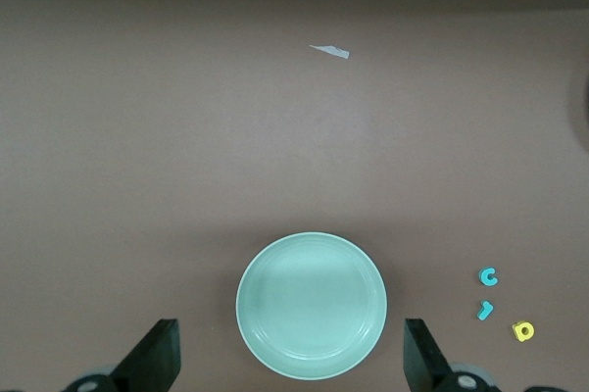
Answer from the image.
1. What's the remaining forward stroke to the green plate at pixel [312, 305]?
343 mm.
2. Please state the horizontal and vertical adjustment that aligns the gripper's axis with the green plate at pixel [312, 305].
Right by 4 mm, down by 134 mm.
